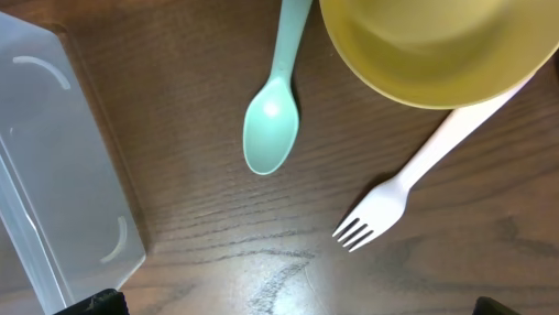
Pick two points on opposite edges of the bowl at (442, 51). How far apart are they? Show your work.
Actual size ~ 9.8 cm
Edge pixels: (338, 52), (552, 52)
Apparent size = 552 - 338 = 214 px
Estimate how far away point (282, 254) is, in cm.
24.5
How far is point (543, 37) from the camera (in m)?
0.169
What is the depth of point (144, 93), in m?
0.227
